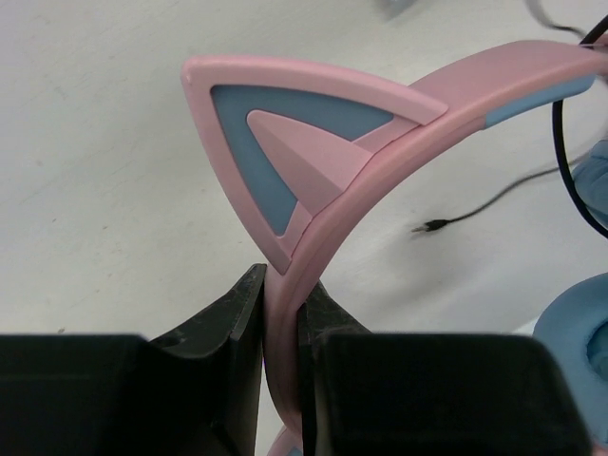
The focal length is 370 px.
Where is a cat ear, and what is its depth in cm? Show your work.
Position in the image: (290, 130)
Opposite edges: (231, 56), (353, 179)
Span in pixels = √((353 - 231)² + (179 - 56)²) = 173 px
Real span ≈ 3.5 cm
Depth = focal length · real span / span in pixels = 370 · 3.5 / 173 = 7.5 cm
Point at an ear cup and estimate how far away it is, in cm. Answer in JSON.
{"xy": [571, 328], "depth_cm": 16.2}
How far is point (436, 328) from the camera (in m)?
0.327
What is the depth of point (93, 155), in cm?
32.5
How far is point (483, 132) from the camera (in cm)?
31.0
